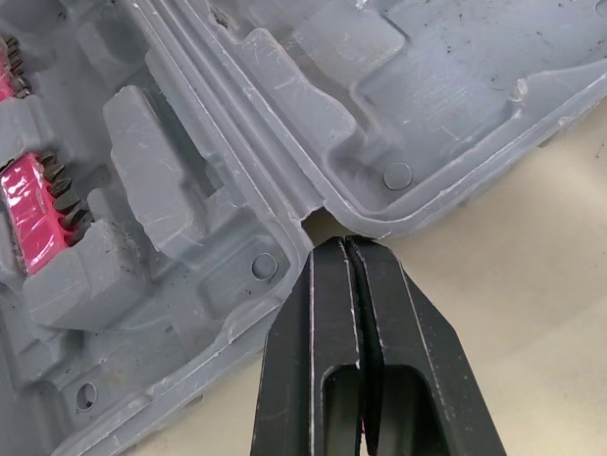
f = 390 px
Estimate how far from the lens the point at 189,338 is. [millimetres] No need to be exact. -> 110 mm
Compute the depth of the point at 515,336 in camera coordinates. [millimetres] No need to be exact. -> 95 mm
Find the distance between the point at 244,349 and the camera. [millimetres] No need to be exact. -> 90 mm
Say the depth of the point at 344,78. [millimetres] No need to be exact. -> 115 mm
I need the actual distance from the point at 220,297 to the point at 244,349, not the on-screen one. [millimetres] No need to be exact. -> 23 mm
